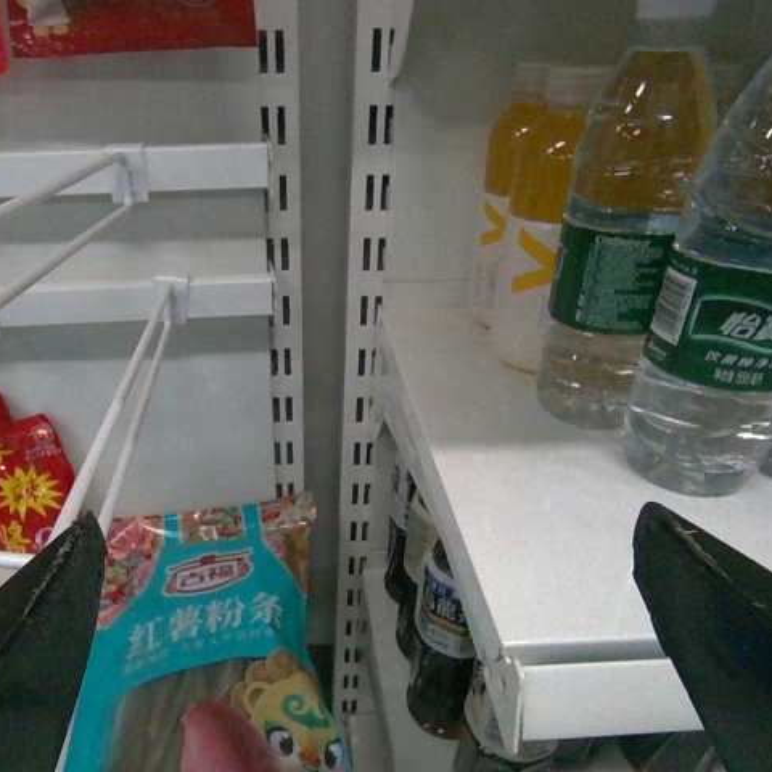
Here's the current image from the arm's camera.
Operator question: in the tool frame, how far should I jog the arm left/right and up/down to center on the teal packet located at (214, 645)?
You'd move 7.6 cm to the left and 32.4 cm down.
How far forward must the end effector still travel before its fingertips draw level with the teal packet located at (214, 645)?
24.1 cm from the fingertips.
